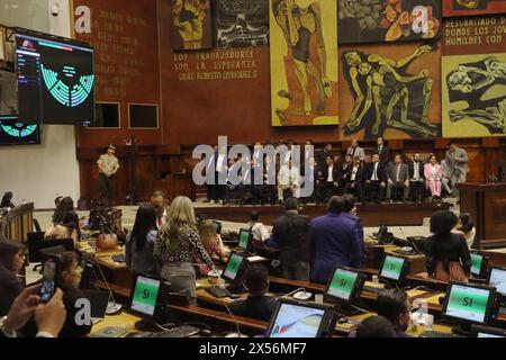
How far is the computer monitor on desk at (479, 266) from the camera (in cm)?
609.4
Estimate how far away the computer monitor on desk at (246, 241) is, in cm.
846.1
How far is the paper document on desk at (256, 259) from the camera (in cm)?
747.7
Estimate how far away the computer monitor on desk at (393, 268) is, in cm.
594.1
